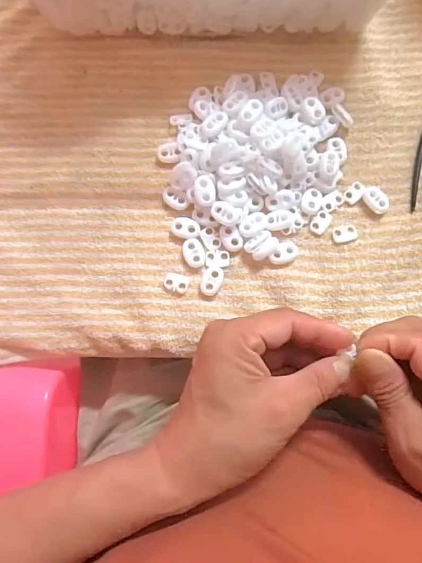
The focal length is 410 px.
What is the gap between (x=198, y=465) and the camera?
0.221 m

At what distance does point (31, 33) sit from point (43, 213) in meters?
0.160

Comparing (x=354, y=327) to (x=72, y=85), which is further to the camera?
(x=72, y=85)

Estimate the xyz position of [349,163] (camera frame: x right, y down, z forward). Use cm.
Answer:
(11.0, -9.3, 32.8)

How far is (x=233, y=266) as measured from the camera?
314 millimetres

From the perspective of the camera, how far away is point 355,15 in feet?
1.028

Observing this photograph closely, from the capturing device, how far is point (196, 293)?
1.022ft

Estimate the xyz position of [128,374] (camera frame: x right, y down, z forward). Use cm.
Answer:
(-6.9, 7.8, 34.6)

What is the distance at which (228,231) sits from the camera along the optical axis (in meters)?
0.316

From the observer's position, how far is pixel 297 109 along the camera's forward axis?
32.5 centimetres

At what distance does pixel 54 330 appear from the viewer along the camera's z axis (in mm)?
309

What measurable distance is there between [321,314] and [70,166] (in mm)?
226

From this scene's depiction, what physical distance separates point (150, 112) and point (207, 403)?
23.6 centimetres

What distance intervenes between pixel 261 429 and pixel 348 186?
0.660 ft

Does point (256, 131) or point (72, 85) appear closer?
point (256, 131)

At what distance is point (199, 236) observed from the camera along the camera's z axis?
31.5 centimetres

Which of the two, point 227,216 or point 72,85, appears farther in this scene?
point 72,85

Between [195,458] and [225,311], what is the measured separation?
0.379ft

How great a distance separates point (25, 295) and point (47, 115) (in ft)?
0.486

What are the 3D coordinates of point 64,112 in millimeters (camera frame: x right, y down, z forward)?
(-119, -138, 338)

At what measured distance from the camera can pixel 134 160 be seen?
330 millimetres
